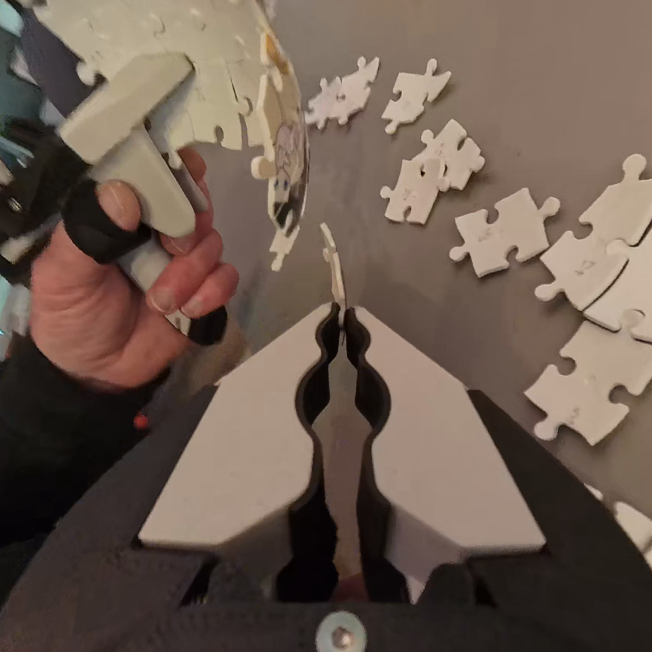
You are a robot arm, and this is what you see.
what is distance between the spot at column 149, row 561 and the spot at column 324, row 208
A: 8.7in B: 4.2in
A
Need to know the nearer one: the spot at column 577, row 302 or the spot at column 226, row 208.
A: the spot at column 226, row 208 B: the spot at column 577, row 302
B
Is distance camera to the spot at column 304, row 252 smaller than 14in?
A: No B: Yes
B
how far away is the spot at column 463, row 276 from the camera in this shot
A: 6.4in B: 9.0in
A
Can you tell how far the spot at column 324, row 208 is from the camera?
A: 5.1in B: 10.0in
B
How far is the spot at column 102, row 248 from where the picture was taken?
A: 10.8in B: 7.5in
B
